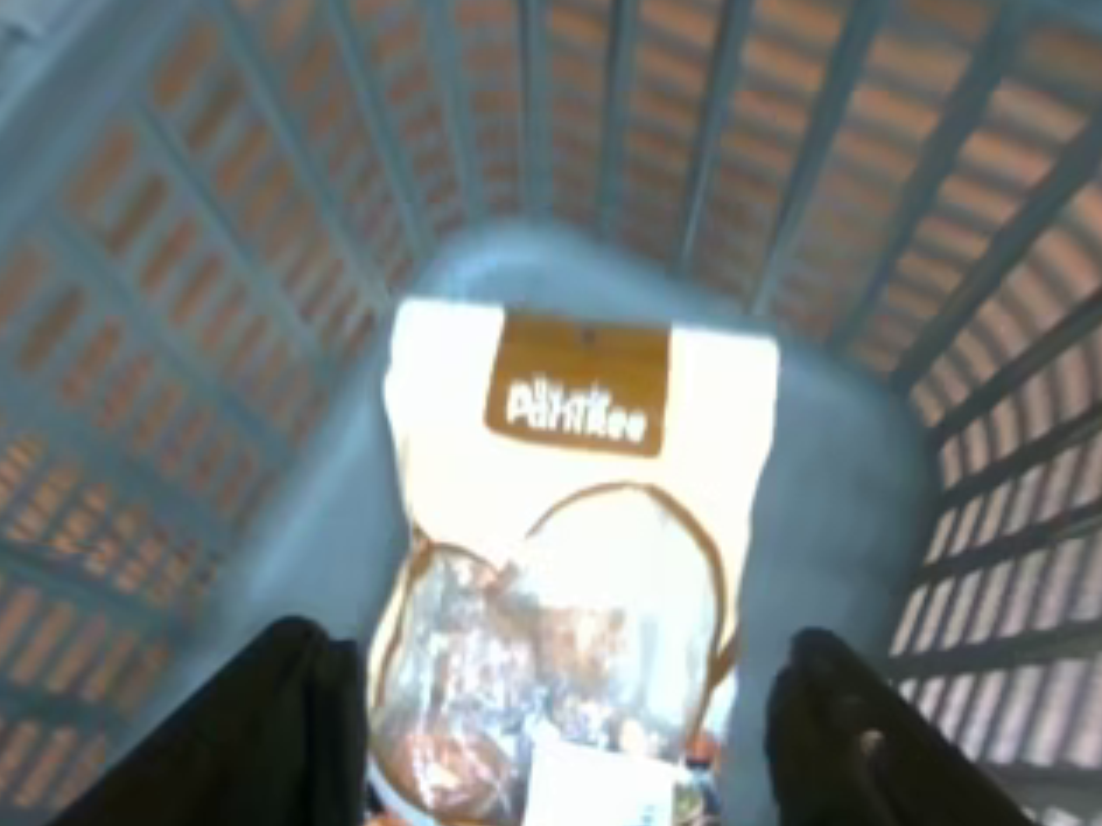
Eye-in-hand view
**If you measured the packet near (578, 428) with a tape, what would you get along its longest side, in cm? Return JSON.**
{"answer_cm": 18.9}

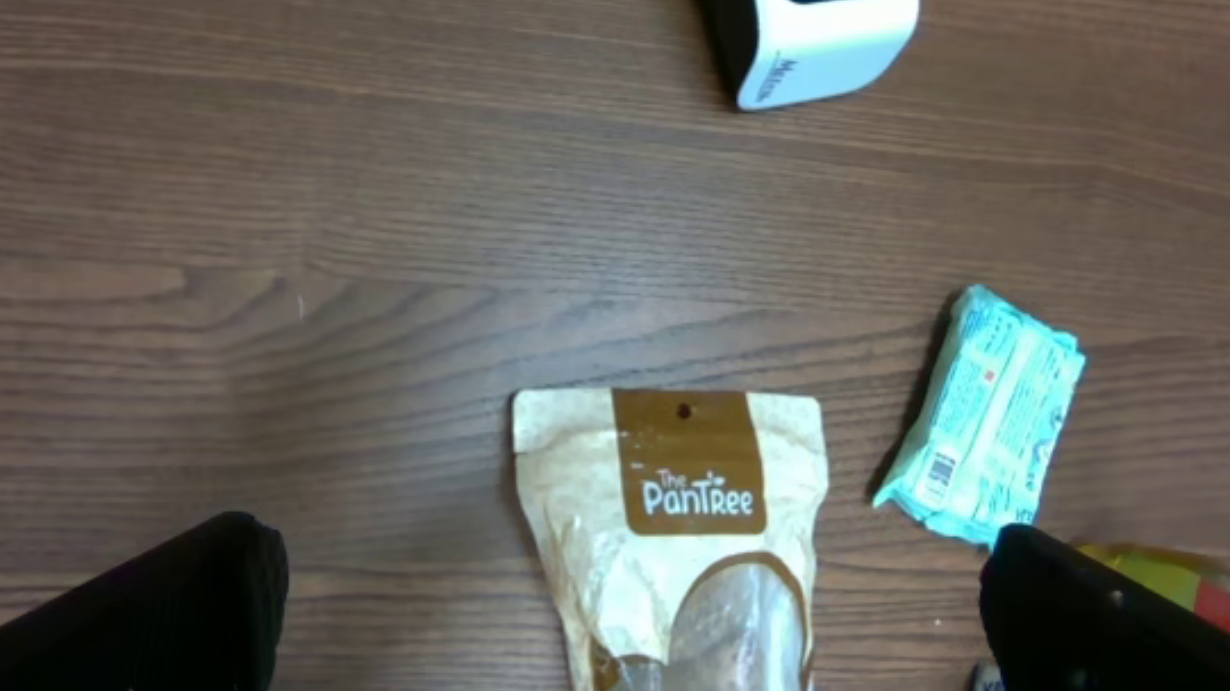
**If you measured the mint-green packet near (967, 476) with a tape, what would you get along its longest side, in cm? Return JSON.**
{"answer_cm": 11.8}

